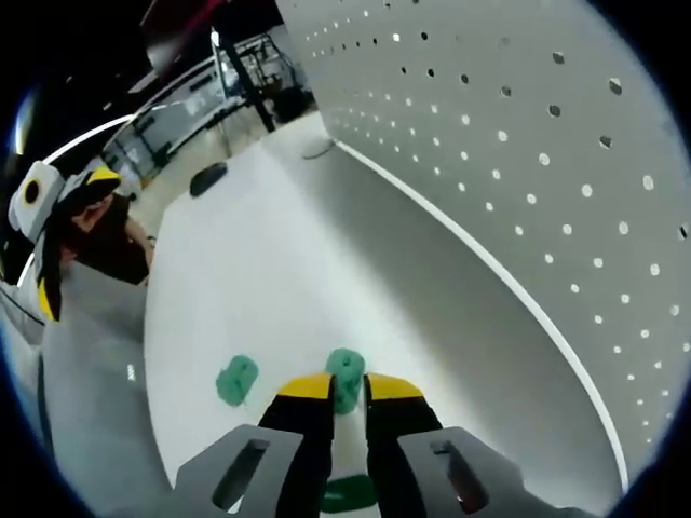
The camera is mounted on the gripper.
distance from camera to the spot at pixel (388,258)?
7.2in.

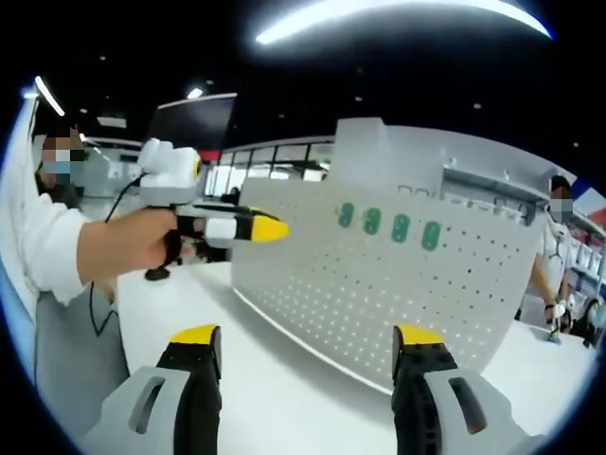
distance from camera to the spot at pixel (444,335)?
9.3in.

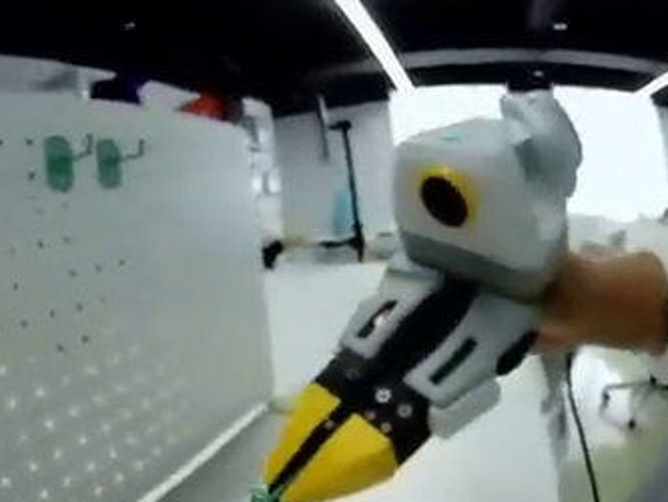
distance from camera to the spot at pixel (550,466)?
14.3in.

